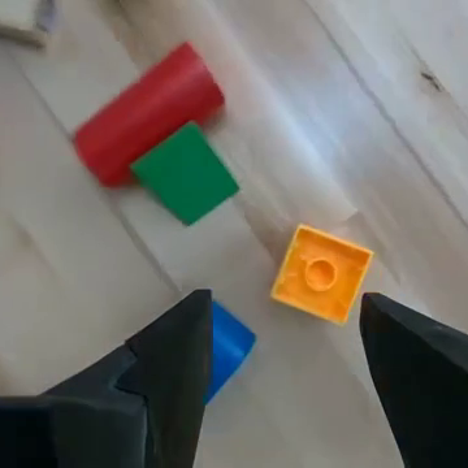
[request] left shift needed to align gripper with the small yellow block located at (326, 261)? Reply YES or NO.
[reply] NO.
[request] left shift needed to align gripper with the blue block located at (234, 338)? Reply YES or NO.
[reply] YES.
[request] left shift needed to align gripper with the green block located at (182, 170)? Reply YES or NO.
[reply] YES.
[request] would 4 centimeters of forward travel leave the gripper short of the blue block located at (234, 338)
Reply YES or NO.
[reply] YES.
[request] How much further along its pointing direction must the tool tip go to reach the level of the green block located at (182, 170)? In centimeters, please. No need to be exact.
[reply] Roughly 8 centimeters.
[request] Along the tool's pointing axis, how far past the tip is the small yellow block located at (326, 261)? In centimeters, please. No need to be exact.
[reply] Around 6 centimeters to go.
